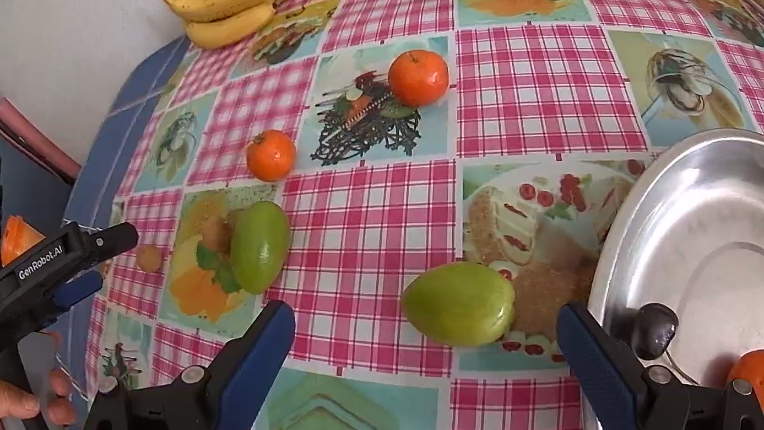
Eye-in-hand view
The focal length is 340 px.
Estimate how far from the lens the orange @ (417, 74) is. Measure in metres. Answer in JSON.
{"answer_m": 0.201}

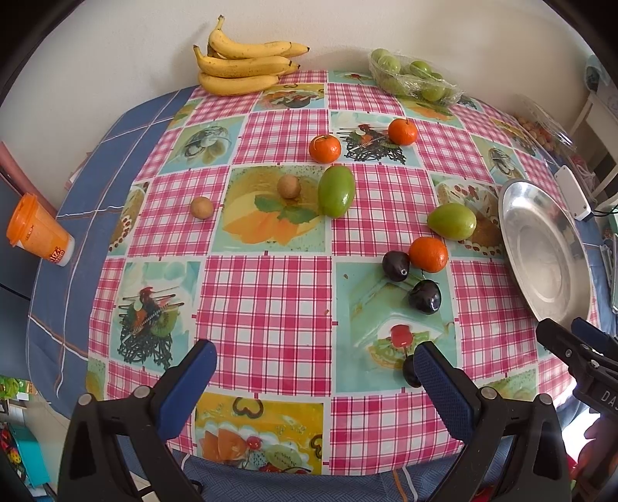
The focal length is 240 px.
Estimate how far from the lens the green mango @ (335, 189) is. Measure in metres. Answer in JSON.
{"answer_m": 0.212}

